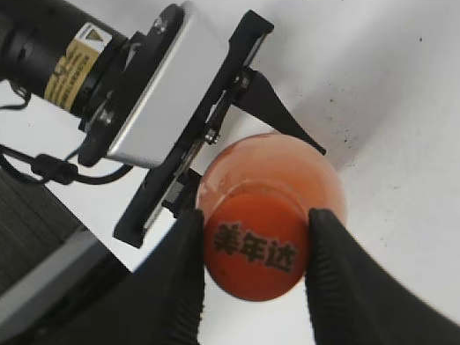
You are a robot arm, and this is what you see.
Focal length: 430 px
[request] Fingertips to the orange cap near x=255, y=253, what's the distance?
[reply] 0.7 cm
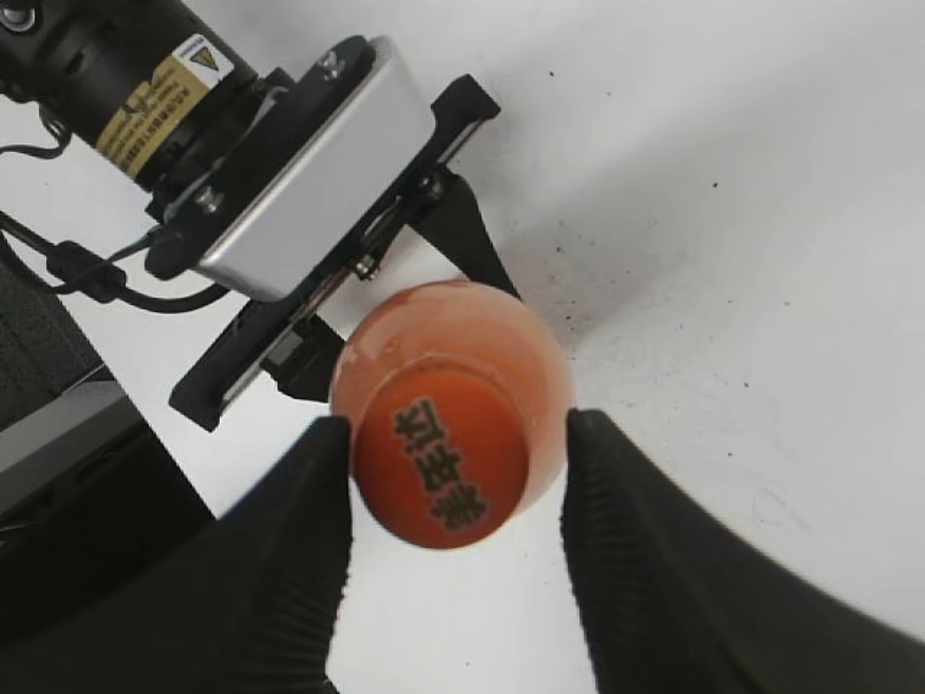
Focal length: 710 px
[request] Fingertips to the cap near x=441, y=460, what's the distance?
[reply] 0.8 cm
